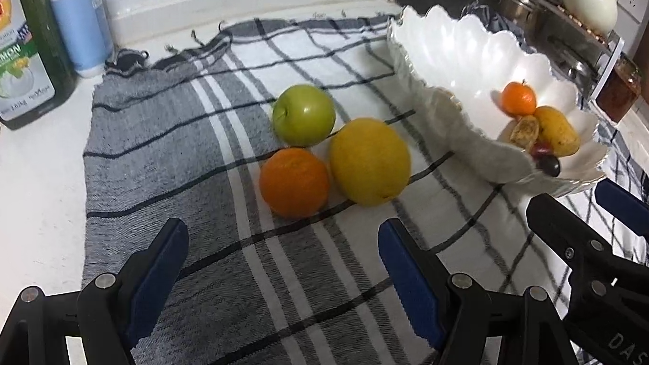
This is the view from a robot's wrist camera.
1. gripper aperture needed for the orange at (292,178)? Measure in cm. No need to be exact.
4 cm.
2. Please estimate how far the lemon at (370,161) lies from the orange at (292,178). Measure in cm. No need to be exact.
5 cm.
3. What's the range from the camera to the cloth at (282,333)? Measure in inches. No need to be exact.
6 in.
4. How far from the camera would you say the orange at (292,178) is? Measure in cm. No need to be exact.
18 cm.
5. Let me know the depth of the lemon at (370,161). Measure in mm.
173 mm.
